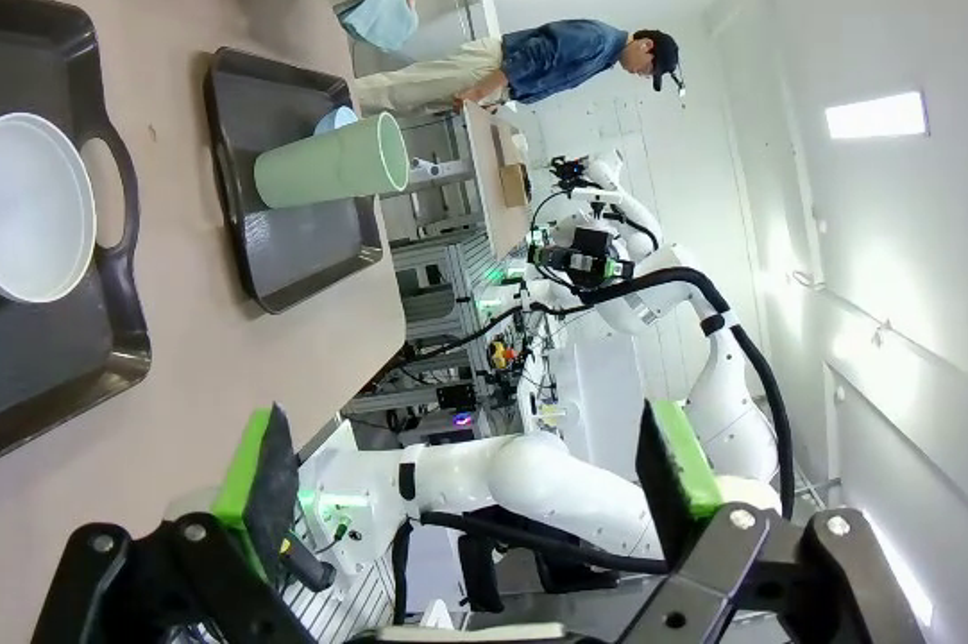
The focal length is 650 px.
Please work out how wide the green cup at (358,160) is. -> About 69 millimetres across.
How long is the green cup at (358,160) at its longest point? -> It's about 175 millimetres long.
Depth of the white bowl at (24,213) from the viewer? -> 342 millimetres from the camera.
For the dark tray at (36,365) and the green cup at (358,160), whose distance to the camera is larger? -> The green cup is further away.
